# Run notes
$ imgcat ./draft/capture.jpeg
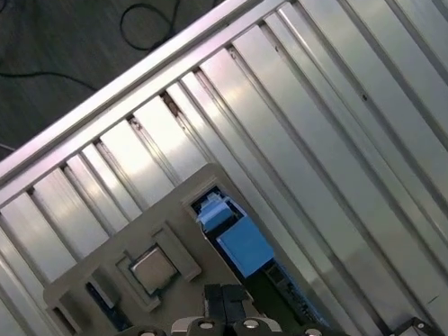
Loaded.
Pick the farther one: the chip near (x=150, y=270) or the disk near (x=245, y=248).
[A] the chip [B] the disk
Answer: [A] the chip
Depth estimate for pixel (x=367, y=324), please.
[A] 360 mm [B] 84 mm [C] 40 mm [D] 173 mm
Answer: [A] 360 mm
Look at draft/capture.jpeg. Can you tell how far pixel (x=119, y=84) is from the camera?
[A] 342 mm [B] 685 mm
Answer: [A] 342 mm
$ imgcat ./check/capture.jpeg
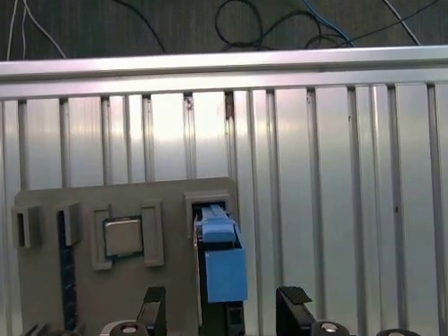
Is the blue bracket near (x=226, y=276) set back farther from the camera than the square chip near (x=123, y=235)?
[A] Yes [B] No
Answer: [B] No
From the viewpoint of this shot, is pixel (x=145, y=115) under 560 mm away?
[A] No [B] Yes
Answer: [B] Yes
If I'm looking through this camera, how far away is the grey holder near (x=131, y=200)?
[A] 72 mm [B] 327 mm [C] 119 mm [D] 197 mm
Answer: [B] 327 mm
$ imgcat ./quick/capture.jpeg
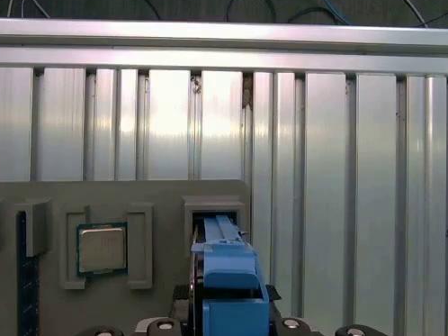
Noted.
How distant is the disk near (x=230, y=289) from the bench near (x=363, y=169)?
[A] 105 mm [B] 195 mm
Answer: [B] 195 mm
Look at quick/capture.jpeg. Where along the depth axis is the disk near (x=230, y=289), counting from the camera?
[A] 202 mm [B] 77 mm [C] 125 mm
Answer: [C] 125 mm
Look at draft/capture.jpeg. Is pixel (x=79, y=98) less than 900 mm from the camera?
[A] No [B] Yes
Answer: [A] No
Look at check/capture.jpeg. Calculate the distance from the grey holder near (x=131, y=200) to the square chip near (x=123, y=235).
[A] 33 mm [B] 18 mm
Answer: [A] 33 mm
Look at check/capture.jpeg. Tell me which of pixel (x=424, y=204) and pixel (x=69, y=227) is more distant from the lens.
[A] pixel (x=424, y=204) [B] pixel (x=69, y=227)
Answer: [A] pixel (x=424, y=204)
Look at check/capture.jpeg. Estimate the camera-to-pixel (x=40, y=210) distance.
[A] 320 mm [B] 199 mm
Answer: [A] 320 mm
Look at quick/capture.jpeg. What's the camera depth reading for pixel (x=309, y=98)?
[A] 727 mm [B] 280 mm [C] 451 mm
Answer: [B] 280 mm
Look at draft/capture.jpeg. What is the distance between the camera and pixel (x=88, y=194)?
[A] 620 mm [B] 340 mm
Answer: [B] 340 mm
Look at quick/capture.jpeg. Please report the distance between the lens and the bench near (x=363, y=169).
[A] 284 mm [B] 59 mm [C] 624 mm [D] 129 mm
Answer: [A] 284 mm
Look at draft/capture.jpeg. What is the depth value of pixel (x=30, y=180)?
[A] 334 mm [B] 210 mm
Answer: [A] 334 mm
